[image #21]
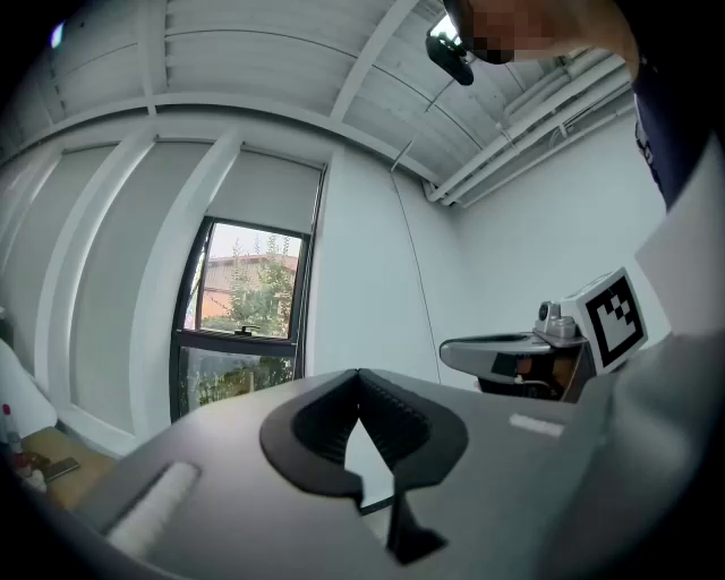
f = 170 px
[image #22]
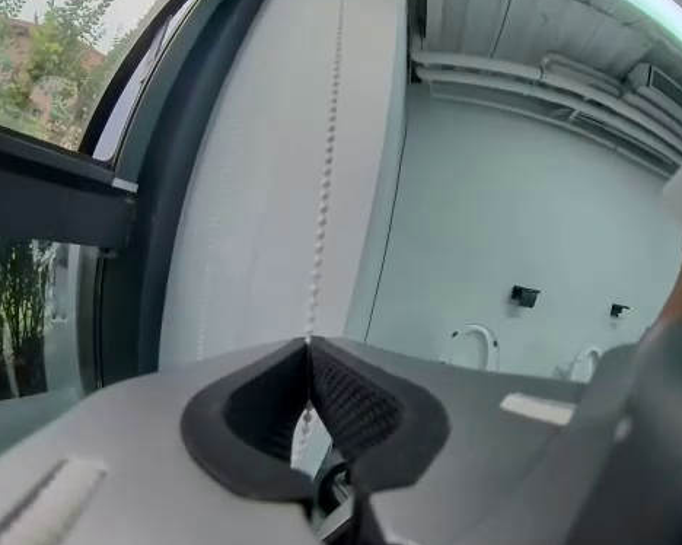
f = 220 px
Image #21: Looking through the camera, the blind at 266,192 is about 40.9 inches away.
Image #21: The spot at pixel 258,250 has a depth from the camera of 43.1 inches.
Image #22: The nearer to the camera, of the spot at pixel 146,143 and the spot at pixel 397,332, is the spot at pixel 146,143.
